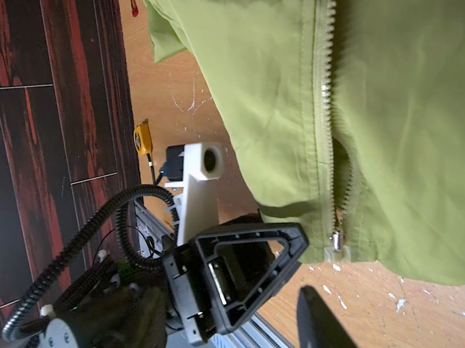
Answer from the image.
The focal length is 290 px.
The distance from the fingertips to the slider seen at (335, 240) is 12.7 cm.
Projected onto the approach axis, the distance from the fingertips to the zipper seen at (326, 59) comes to 8.9 cm.
In the photo, the zipper seen at (326, 59) is found to the right of the gripper.
According to the wrist camera, the zipper seen at (326, 59) sits relative to the claw's center line at 5.3 cm up.
